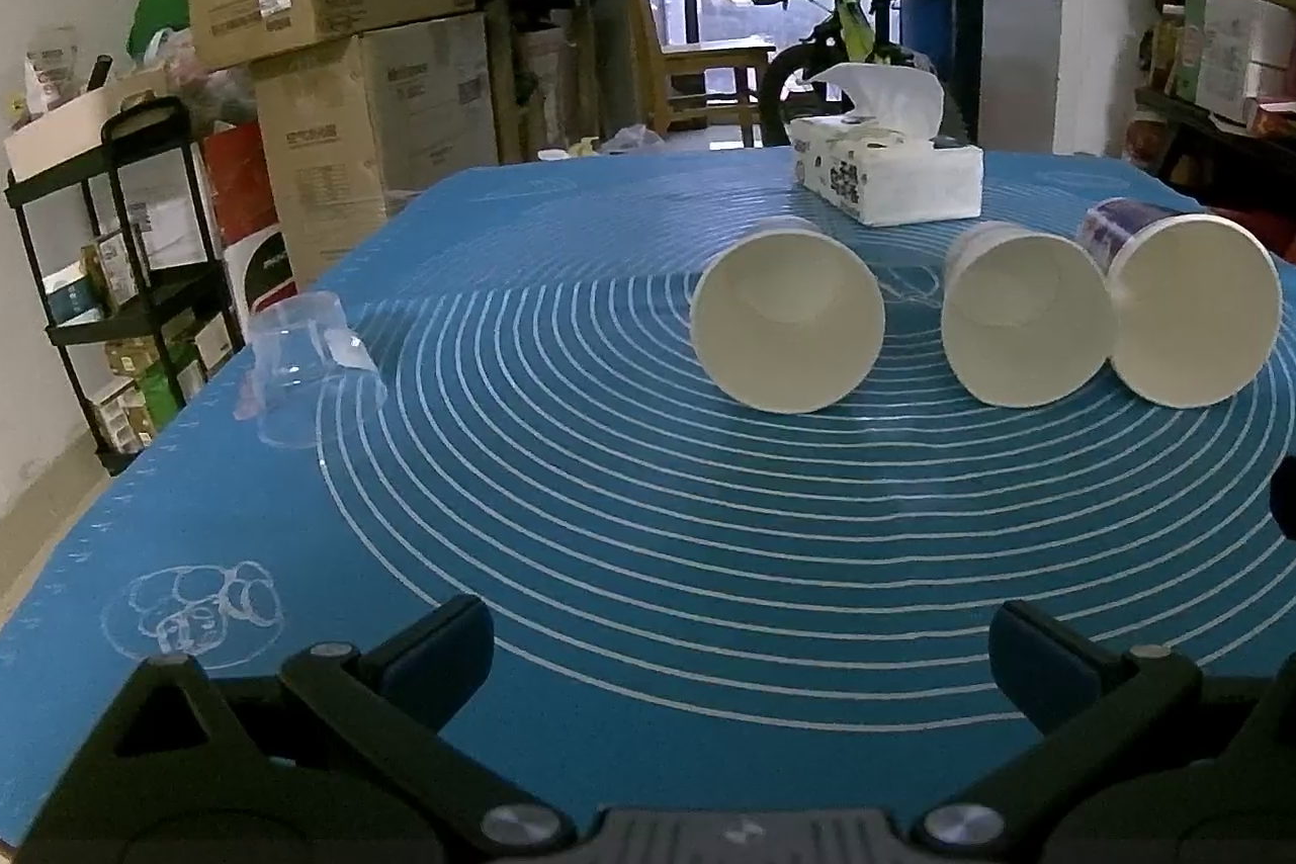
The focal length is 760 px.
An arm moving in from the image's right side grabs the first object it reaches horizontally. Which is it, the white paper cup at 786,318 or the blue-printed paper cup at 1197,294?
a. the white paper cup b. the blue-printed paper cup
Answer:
b. the blue-printed paper cup
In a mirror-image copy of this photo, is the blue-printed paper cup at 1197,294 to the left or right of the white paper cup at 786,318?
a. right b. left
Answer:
b. left
